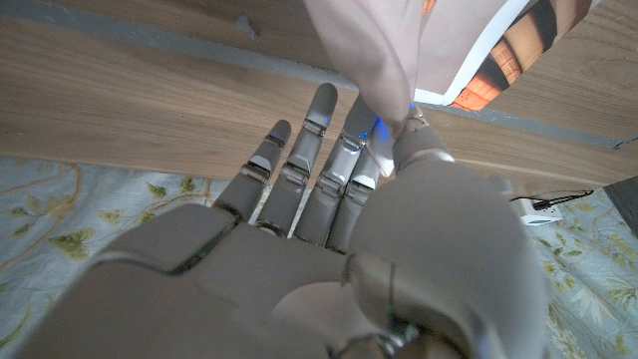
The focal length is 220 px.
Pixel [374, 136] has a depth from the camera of 12.6 cm.
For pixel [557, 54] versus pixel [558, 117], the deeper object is pixel [558, 117].
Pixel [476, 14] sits 17.9 cm from the camera.
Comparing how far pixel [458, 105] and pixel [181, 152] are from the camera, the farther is pixel [181, 152].
